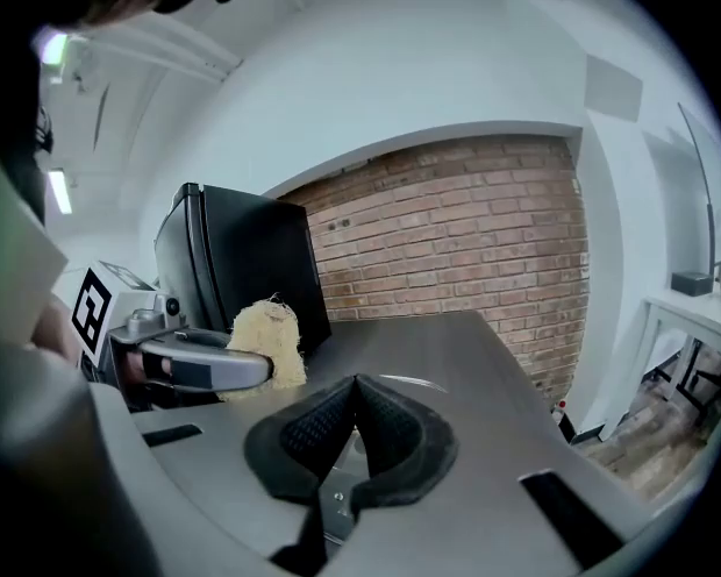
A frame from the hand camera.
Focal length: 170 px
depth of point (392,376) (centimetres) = 38
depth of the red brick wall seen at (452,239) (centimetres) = 62
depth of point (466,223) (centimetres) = 59
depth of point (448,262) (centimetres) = 65
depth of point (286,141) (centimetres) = 60
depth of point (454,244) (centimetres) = 63
